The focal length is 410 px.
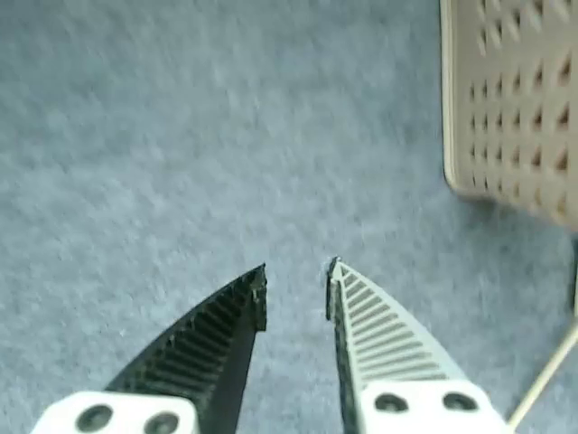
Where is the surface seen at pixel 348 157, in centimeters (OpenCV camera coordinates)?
(3.6, -3.6, 24.5)

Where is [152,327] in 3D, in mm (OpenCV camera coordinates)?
(-91, 73, 272)

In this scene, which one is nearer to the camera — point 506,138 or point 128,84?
point 506,138

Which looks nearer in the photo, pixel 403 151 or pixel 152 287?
pixel 403 151

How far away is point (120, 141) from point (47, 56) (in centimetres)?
6.4

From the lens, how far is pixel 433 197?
0.810 feet

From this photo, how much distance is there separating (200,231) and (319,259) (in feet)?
0.255

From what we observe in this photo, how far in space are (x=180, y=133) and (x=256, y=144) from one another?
4.7cm

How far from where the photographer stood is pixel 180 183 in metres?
0.252

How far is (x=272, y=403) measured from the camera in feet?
0.920

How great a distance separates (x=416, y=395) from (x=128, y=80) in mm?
233

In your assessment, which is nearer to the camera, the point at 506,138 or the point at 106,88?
the point at 506,138

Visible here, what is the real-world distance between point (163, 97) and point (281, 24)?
3.17 inches

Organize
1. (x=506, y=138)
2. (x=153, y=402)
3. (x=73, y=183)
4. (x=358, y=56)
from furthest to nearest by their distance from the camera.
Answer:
(x=73, y=183), (x=358, y=56), (x=506, y=138), (x=153, y=402)

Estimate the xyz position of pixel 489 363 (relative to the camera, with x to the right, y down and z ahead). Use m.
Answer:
(0.130, 0.095, 0.267)

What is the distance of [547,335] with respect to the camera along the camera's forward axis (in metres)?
0.261

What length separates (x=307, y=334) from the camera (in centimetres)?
26.7

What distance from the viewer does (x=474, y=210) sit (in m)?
0.247

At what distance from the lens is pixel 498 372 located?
10.54 inches

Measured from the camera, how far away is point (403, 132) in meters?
0.240

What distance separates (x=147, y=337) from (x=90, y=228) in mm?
81

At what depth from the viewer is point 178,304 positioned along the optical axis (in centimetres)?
26.8

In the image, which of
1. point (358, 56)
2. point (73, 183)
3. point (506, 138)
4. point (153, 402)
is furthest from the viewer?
point (73, 183)
